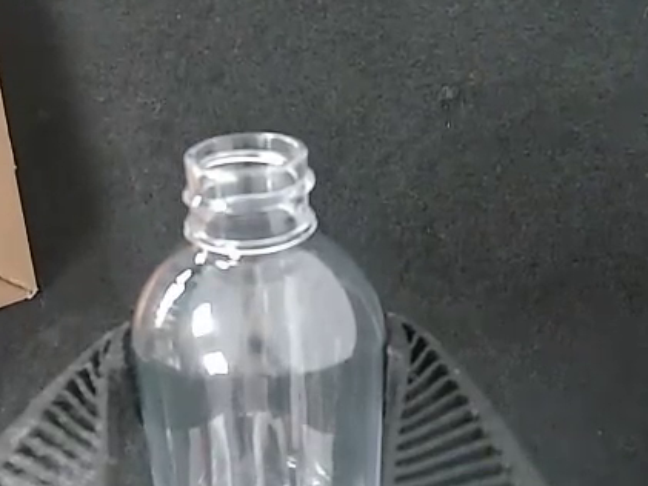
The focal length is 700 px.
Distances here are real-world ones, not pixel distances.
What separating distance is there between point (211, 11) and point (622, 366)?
18.3 centimetres

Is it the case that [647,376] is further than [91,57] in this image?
No

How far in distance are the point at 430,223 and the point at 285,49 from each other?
0.272 feet

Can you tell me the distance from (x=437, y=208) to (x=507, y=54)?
0.191ft

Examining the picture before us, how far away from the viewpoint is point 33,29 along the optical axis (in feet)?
0.884

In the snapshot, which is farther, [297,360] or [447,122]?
[447,122]

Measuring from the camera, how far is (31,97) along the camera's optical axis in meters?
0.260

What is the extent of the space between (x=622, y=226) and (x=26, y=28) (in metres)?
0.226

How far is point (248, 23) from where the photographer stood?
10.11 inches

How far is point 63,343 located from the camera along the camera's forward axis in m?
0.228

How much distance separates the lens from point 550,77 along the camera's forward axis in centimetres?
23.6

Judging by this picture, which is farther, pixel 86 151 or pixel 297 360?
pixel 86 151

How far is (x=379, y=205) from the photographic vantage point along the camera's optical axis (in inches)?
9.07

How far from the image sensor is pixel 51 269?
0.238 meters

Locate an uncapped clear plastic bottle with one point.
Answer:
(257, 420)

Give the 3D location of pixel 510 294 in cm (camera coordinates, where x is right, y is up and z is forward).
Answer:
(5.6, -1.6, 21.7)

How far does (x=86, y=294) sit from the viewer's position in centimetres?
23.3

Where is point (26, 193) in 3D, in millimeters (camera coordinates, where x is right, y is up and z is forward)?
(-108, 18, 248)
